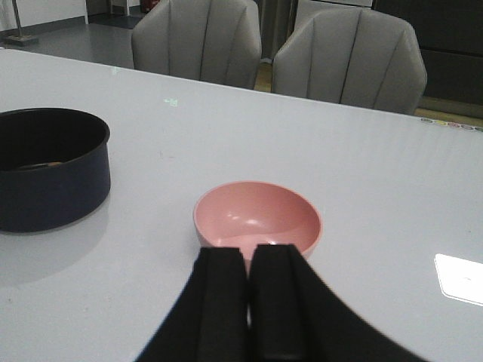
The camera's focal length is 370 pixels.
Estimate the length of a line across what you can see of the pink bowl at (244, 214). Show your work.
Physical span ≈ 13.2 cm
Opposite edges: (195, 226), (318, 215)
Apparent span = sqrt((318 - 195)^2 + (226 - 215)^2) = 123 px
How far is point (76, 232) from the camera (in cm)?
42.6
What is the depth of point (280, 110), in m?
0.811
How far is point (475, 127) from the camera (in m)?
0.806
